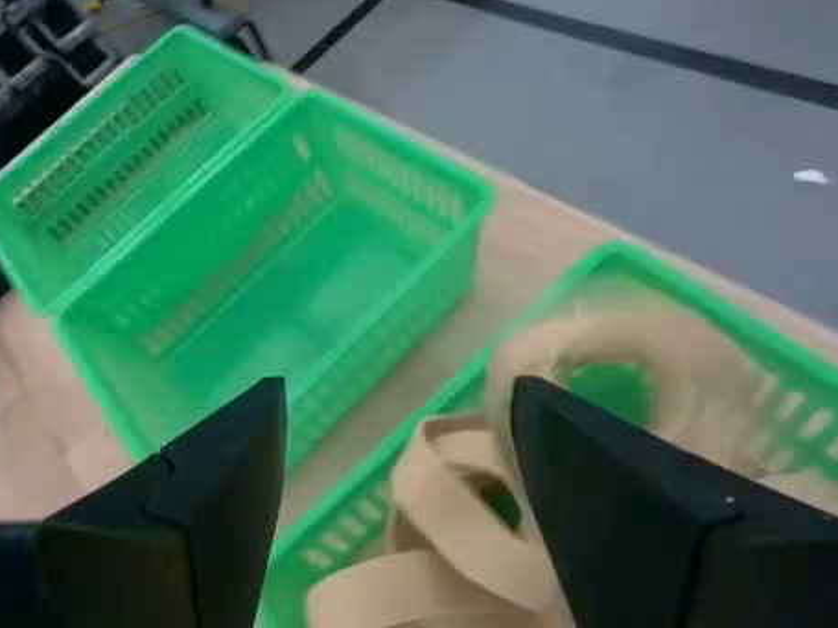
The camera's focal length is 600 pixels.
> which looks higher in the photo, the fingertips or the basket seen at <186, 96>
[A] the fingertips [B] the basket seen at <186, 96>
[B] the basket seen at <186, 96>
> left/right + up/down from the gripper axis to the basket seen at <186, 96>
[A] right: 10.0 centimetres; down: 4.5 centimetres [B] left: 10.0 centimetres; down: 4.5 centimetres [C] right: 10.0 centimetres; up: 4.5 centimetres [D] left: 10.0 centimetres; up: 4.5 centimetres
[D] left: 10.0 centimetres; up: 4.5 centimetres
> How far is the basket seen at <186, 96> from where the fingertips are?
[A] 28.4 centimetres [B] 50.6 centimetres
[A] 28.4 centimetres
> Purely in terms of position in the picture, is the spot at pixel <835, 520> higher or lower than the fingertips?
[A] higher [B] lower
[B] lower
